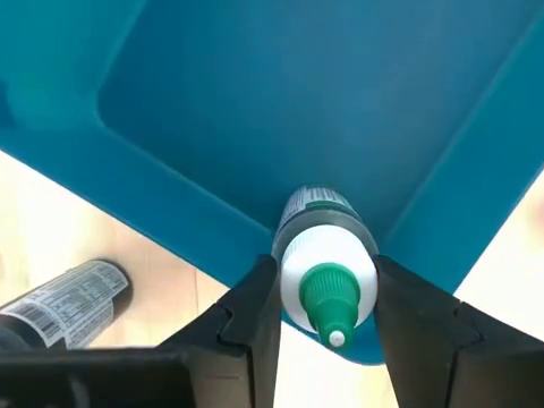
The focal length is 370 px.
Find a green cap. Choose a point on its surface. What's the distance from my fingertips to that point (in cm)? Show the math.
Where the fingertips would meet: at (326, 269), depth ≈ 10.9 cm
Green cap: at (328, 285), depth ≈ 8.9 cm
Forward = object depth - fingertip depth = 8.9 - 10.9 = -2.0 cm
Right of the fingertips ≈ -0.1 cm
Down from the fingertips ≈ 0.0 cm
Distance = √(forward² + right² + down²) = √((-2.0)² + (-0.1)² + 0.0²) = 2.0 cm
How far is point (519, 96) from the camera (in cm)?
15.3
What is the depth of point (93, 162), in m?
0.150
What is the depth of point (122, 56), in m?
0.182
